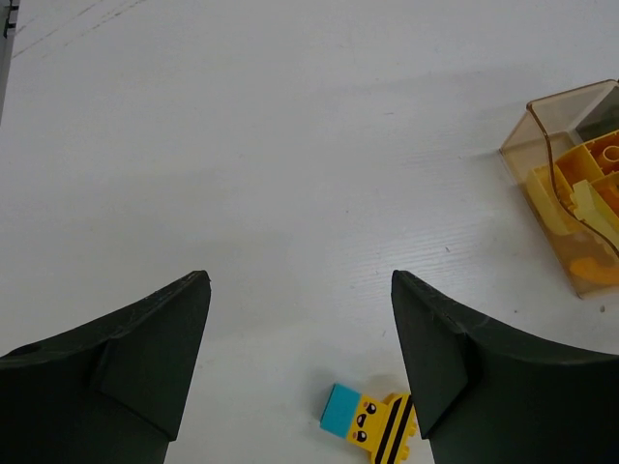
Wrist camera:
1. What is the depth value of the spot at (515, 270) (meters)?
approximately 0.319 m
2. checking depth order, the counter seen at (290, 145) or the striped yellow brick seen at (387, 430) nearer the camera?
the striped yellow brick
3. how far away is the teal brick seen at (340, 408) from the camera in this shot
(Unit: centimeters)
approximately 26.0 cm
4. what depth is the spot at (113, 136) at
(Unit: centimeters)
approximately 38.0 cm
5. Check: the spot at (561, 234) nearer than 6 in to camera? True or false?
false
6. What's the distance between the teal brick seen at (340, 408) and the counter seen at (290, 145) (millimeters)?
approximately 237 mm
